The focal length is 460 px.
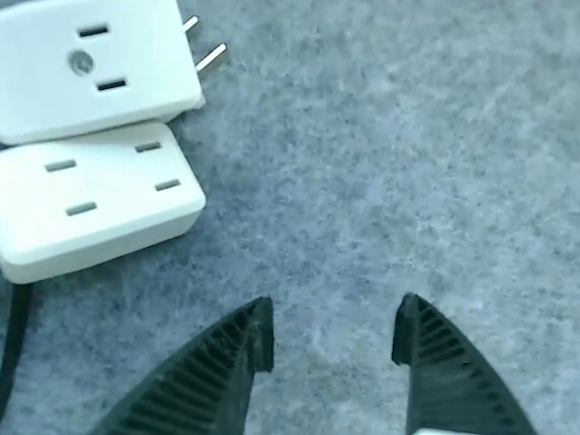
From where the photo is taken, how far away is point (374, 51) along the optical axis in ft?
0.48

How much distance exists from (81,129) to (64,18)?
0.03 metres

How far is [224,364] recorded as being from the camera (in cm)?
10.1

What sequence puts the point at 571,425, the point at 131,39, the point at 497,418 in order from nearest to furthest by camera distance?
the point at 497,418
the point at 131,39
the point at 571,425

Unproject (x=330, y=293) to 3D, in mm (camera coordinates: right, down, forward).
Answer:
(13, 24, 143)

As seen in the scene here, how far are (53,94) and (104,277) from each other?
2.32 inches

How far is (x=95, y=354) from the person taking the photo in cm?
14.4

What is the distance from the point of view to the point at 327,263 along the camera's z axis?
144mm

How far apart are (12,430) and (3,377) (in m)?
0.02

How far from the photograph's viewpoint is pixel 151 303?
0.14m

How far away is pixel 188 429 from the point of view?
0.08m

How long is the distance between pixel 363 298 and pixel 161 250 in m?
0.07

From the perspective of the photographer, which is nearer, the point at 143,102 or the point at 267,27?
the point at 143,102

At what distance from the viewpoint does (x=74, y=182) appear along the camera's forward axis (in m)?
0.11

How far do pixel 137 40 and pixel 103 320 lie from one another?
84 millimetres

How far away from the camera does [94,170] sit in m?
0.12

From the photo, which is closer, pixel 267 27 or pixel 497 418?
pixel 497 418

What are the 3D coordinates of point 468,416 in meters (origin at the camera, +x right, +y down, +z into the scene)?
(0.032, 0.035, 0.079)

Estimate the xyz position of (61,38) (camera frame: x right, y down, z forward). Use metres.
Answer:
(-0.053, -0.042, 0.110)

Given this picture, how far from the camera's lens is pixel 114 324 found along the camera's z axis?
0.474 ft

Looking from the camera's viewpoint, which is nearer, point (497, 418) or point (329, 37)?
point (497, 418)

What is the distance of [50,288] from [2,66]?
0.07m

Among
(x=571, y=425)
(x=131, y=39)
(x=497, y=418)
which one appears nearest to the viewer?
(x=497, y=418)
